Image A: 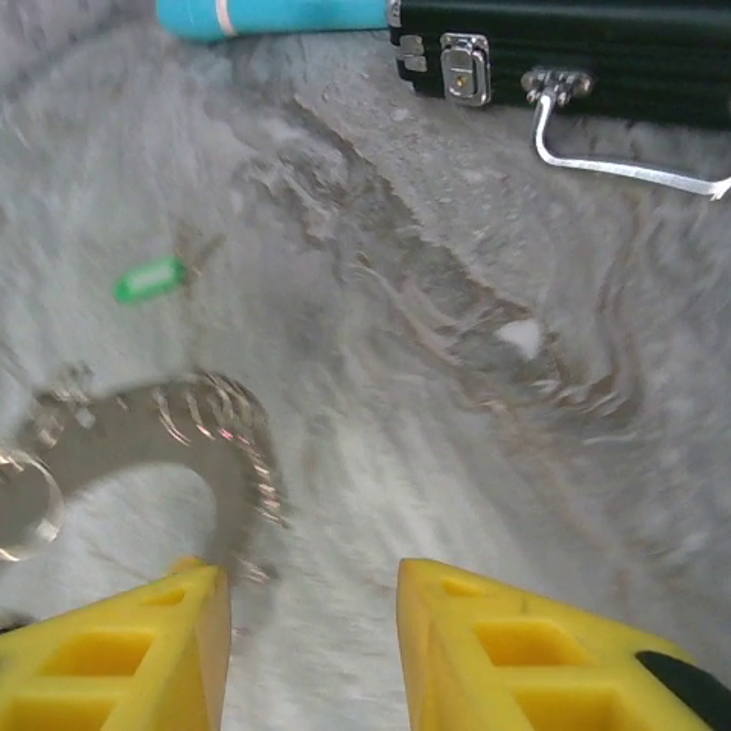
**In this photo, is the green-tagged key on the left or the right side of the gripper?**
Left

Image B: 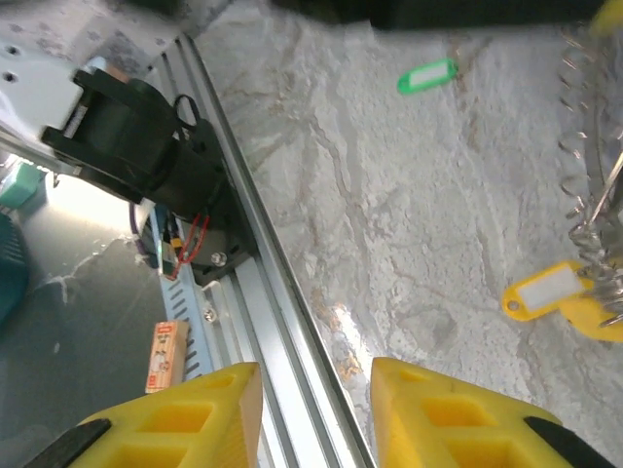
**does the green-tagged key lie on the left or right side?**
Right

